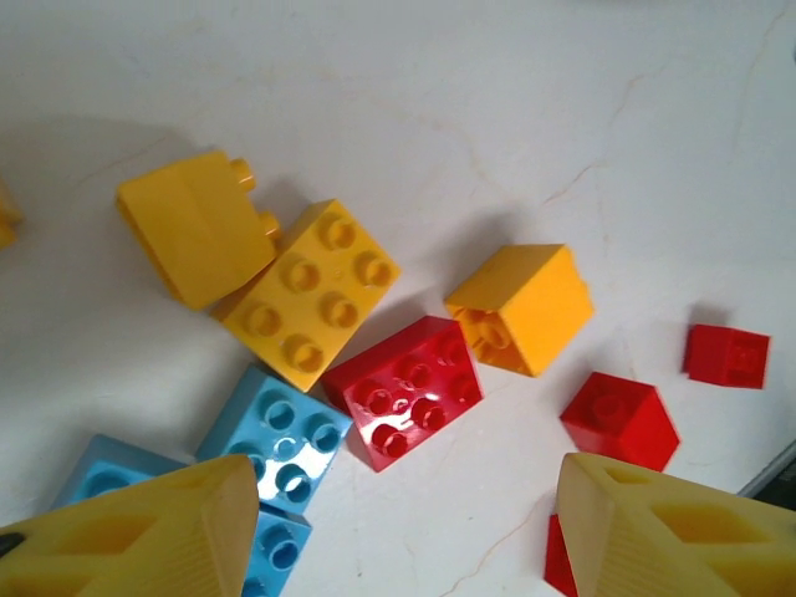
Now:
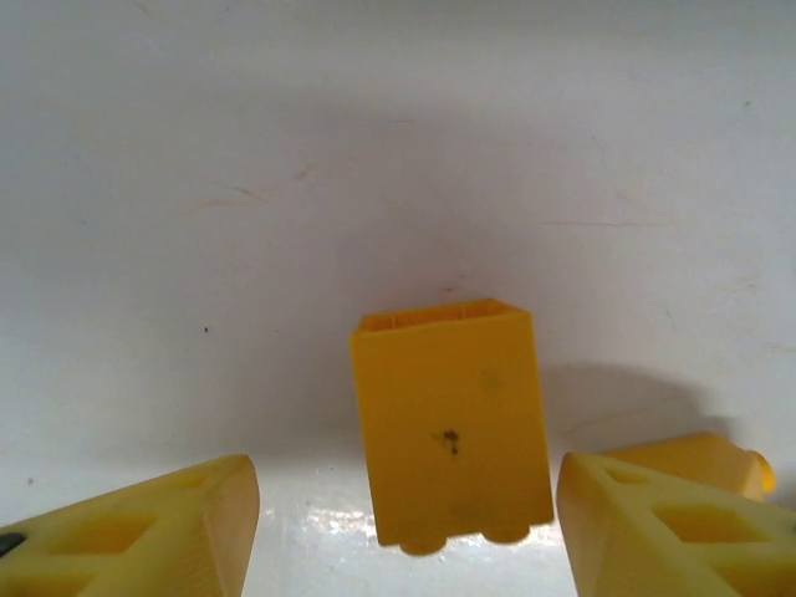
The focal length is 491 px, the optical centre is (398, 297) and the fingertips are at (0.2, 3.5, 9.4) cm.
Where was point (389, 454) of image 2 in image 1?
out of view
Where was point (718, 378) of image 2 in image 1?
[199, 111]
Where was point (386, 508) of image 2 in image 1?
out of view
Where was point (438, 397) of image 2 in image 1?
out of view
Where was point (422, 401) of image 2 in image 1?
out of view
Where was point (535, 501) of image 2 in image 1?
out of view
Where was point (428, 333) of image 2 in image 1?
out of view
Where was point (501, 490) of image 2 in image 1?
out of view
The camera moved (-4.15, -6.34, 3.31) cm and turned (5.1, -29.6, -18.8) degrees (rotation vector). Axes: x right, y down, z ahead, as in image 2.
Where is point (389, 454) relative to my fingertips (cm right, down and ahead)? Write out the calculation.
Same point in image 1: out of view, so can't triangulate
Estimated depth ~ 8.5 cm
Right of the camera = (x - centre x) * depth / focal length = (389 - 398) * 8.5 / 491 = -0.2 cm
Down from the camera = (y - centre y) * depth / focal length = (454 - 297) * 8.5 / 491 = 2.7 cm
Offset = (right, down, depth) - fingertips = (-0.2, 2.7, 8.5) - (0.2, 3.5, 9.4) = (-0.4, -0.8, -0.9) cm
Between the fingers? maybe
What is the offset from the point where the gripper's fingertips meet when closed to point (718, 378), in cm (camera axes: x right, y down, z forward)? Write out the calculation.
Same point in image 1: (199, 111)
Lens distortion: small
Without the rotation = (199, 111) rotated by (-5.1, 29.6, 18.8) degrees = (519, 156)
Disparity in y = 156 - 378 = -222 px
Pixels from centre = 156 - 297 = -141 px
Depth = (focal length * move down - pixels from centre * move ahead) / disparity = (491 * (-6.34) - (-141) * 3.31) / (-222) = (-3112.94 - (-466.71)) / (-222) = -2646.23 / (-222) = 11.9 cm
Right of the camera = (x - centre x) * depth / focal length = (718 - 398) * 11.9 / 491 = 7.8 cm
Down from the camera = (y - centre y) * depth / focal length = (378 - 297) * 11.9 / 491 = 2.0 cm
Offset = (right, down, depth) - fingertips = (7.8, 2.0, 11.9) - (0.2, 3.5, 9.4) = (7.6, -1.5, 2.5) cm
Between the fingers? no
